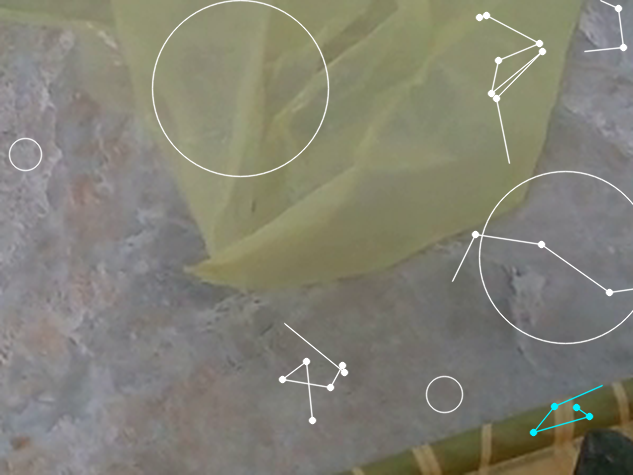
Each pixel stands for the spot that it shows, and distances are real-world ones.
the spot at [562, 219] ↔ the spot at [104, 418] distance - 13.5 cm
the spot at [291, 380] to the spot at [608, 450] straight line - 13.7 cm
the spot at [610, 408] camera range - 20.4 cm
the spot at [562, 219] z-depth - 23.7 cm
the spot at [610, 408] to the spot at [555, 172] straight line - 6.9 cm
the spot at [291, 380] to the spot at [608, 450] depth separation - 13.1 cm
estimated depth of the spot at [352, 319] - 23.0 cm
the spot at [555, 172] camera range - 24.3 cm
